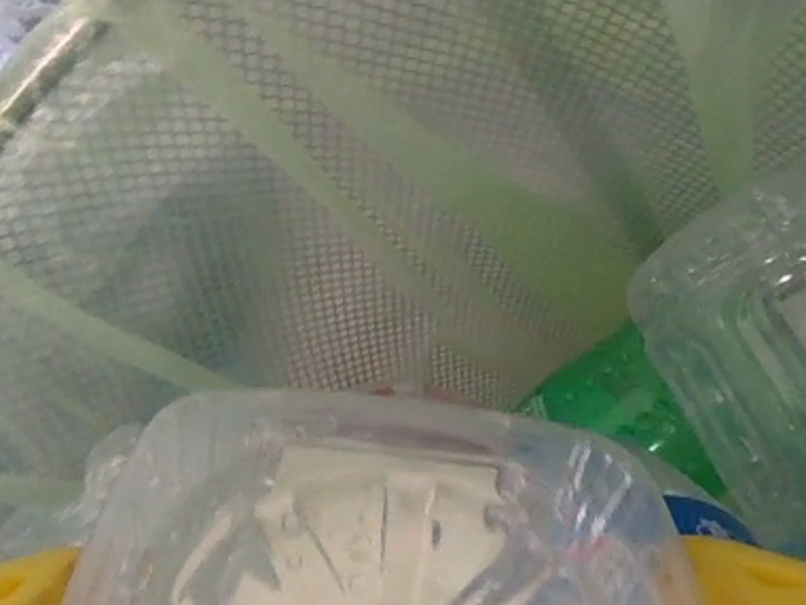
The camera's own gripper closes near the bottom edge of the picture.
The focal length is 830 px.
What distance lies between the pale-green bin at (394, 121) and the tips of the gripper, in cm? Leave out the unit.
11.4
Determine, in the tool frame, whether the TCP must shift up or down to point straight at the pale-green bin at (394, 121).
up
